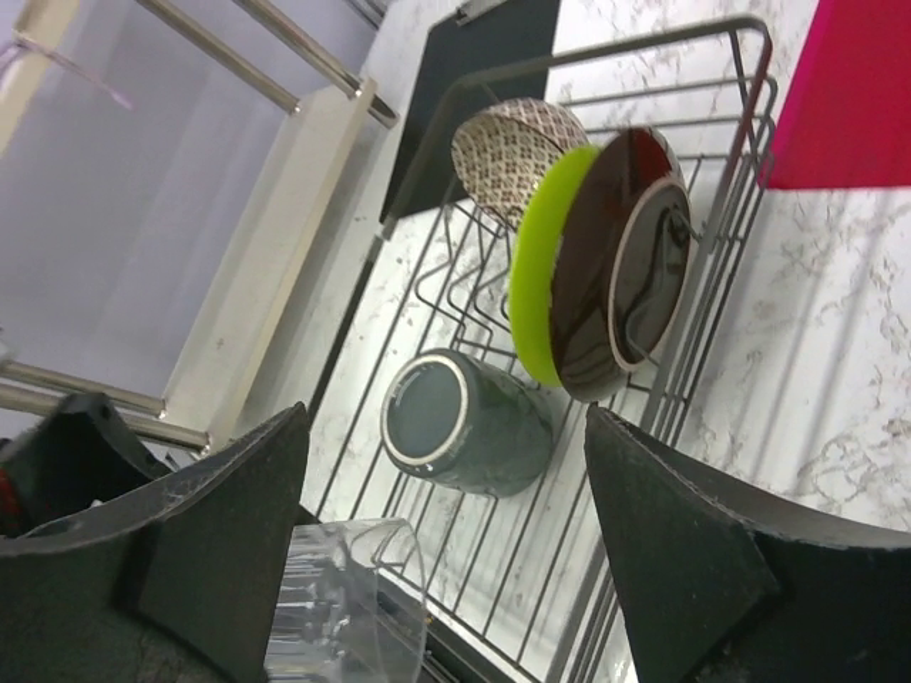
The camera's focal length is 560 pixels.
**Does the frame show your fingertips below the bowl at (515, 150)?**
Yes.

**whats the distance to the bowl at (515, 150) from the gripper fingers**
31.4 cm, roughly.

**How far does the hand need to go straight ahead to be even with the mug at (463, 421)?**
I'd say 9.6 cm.

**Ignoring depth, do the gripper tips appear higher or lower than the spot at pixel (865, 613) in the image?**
The gripper tips are higher in the image.

